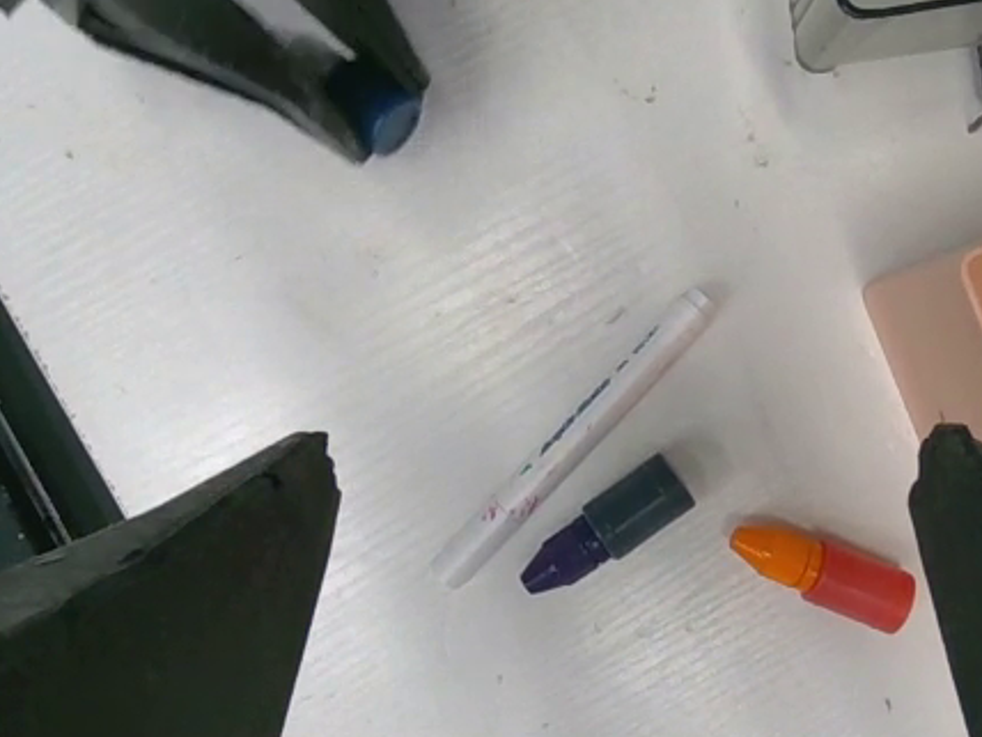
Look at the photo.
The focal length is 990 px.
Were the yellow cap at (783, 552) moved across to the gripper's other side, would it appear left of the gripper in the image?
Yes

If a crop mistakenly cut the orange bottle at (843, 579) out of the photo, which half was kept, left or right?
Left

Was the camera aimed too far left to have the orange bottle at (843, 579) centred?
Yes

